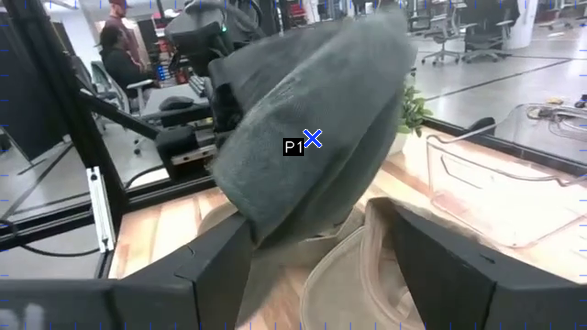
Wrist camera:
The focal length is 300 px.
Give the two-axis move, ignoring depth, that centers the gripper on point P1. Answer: Left by 4 mm, up by 27 mm.
